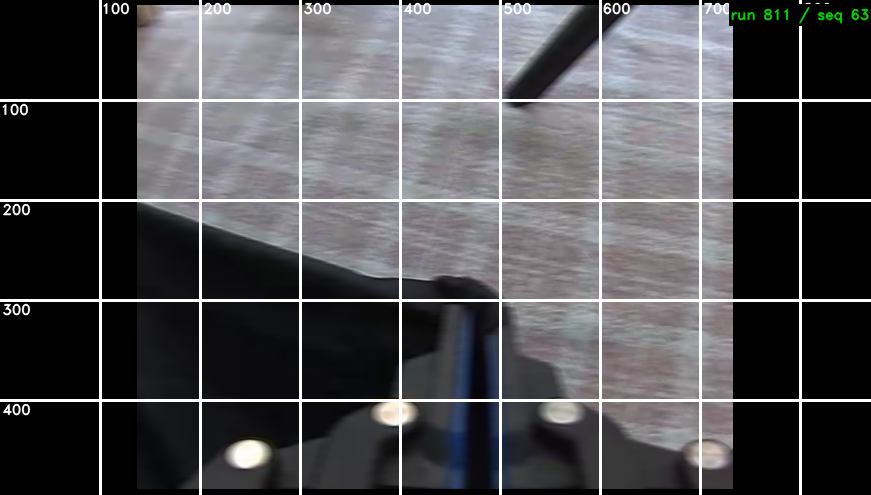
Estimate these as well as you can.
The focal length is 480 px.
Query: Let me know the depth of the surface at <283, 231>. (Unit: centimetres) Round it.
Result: 22
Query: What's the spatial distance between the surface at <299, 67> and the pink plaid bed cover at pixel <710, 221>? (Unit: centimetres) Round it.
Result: 23
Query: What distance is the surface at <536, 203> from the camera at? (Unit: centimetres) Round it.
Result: 20
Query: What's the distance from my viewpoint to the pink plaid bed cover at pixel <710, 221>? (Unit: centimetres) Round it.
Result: 18
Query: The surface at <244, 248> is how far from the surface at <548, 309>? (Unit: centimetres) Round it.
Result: 12
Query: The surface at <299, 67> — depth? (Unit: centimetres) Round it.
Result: 26
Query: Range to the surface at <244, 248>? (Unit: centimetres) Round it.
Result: 16
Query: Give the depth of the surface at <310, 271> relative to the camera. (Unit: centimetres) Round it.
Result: 16
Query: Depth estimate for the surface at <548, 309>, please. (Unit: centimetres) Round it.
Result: 18
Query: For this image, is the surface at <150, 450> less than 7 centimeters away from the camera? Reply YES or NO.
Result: NO
